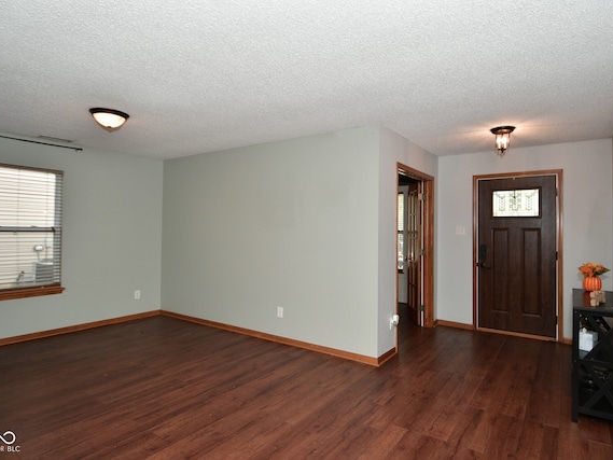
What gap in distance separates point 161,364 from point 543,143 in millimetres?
4929

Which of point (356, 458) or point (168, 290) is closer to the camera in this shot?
point (356, 458)

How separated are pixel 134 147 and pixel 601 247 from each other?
230 inches

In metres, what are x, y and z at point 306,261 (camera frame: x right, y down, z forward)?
(0.00, 0.36, 4.35)

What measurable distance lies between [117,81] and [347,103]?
69.6 inches

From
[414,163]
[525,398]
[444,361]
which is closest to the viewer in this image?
[525,398]

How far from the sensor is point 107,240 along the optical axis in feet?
17.6

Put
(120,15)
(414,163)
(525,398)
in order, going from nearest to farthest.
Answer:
(120,15) < (525,398) < (414,163)

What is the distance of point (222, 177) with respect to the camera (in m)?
5.24

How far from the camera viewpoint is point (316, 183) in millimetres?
4272

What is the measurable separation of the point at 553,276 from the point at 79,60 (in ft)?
16.9

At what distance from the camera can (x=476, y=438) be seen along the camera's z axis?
241 centimetres

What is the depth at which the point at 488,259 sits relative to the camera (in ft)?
16.2

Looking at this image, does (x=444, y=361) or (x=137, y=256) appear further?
(x=137, y=256)

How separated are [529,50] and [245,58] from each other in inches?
67.5

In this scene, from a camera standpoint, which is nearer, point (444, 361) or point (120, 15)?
point (120, 15)

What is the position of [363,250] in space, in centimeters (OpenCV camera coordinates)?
(59, 21, 387)

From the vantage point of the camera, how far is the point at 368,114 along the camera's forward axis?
3494 millimetres

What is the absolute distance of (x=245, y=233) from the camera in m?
4.96

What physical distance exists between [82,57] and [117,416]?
2437 millimetres

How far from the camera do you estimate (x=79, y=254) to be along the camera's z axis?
507cm

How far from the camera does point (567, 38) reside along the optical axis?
206 centimetres

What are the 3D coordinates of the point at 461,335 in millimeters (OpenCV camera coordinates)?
(1974, 1342, 4770)
